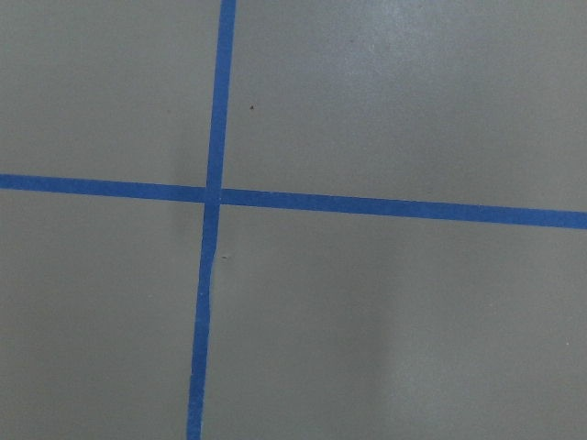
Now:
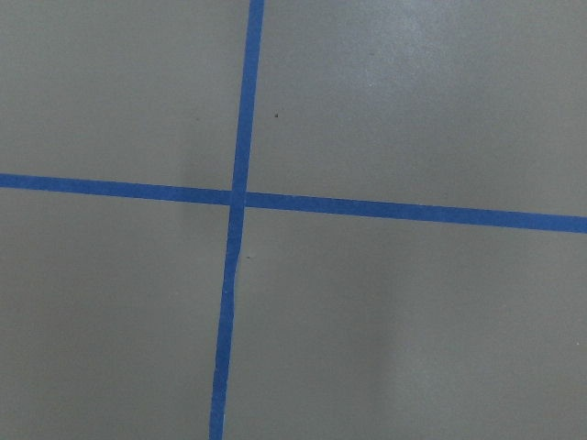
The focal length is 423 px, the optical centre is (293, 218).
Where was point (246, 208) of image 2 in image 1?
[221, 205]
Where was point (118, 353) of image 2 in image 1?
[90, 359]
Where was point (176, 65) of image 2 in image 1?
[145, 55]
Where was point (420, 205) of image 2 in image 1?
[403, 201]
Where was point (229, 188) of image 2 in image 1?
[203, 184]
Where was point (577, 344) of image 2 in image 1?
[567, 344]
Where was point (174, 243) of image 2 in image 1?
[147, 243]
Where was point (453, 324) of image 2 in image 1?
[439, 325]
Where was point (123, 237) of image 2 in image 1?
[93, 238]
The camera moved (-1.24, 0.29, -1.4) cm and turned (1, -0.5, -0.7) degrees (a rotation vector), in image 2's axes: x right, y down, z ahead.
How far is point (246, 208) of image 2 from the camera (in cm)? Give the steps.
In image 1: (221, 205)
Lens distortion: small
Without the rotation = (221, 205) rotated by (-1, 0.5, 0.7) degrees = (225, 212)
Disparity in x = 225 - 246 = -21 px
Pixels from centre = 225 - 293 = -68 px
Depth = (focal length * move right - pixels from centre * move ahead) / disparity = (423 * (-1.24) - (-68) * (-1.4)) / (-21) = (-524.52 - 95.2) / (-21) = -619.72 / (-21) = 29.5 cm
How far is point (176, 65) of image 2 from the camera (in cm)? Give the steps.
In image 1: (145, 55)
Lens distortion: small
Without the rotation = (145, 55) rotated by (-1, 0.5, 0.7) degrees = (152, 62)
Disparity in x = 152 - 176 = -24 px
Pixels from centre = 152 - 293 = -141 px
Depth = (focal length * move right - pixels from centre * move ahead) / disparity = (423 * (-1.24) - (-141) * (-1.4)) / (-24) = (-524.52 - 197.4) / (-24) = -721.92 / (-24) = 30.1 cm
